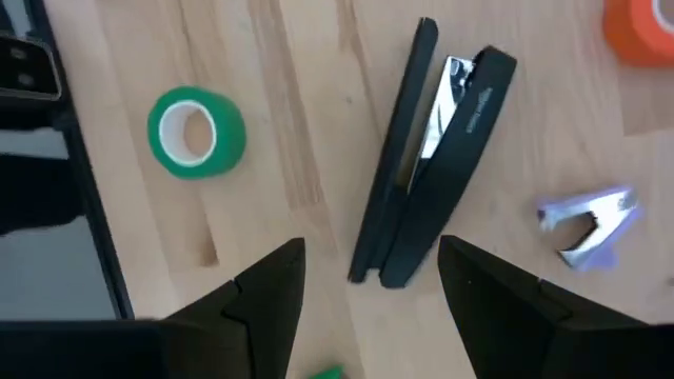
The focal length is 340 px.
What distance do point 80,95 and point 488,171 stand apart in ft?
1.03

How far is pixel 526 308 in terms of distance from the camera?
0.06 m

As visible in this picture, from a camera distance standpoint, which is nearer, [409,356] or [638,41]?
[638,41]

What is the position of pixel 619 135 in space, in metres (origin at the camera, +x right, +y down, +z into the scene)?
(0.167, -0.033, 0.199)

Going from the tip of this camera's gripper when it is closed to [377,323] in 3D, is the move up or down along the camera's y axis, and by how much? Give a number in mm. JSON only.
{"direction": "down", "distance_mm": 76}

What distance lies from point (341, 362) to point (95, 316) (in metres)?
0.22

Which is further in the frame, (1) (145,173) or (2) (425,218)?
(1) (145,173)

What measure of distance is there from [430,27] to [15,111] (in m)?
0.30

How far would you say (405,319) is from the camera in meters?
0.24

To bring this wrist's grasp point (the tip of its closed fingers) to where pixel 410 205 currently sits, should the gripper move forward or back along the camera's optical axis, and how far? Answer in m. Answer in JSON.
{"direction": "forward", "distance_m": 0.087}

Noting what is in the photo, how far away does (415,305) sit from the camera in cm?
23.7

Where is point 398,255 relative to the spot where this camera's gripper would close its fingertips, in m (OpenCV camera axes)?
(0.025, 0.019, 0.092)

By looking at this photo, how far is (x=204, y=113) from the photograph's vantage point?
0.22 m

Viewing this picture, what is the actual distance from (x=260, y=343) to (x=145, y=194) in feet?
0.82

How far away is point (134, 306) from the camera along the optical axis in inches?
11.27

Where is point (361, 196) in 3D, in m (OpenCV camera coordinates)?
(0.016, 0.003, 0.235)

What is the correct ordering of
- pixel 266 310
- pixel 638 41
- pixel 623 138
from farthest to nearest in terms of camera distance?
pixel 623 138 → pixel 638 41 → pixel 266 310

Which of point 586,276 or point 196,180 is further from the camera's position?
point 196,180

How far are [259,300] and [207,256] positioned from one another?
221mm

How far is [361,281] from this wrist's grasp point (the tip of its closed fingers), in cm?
10.4

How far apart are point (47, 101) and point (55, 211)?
96 millimetres

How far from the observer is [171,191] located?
0.27 meters

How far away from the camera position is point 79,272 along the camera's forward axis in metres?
0.29

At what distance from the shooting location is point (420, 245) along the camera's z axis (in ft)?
0.65

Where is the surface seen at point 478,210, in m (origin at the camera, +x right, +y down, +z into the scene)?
(0.091, 0.012, 0.220)

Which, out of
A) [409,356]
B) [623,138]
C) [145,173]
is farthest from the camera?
[145,173]

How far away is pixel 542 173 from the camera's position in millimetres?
210
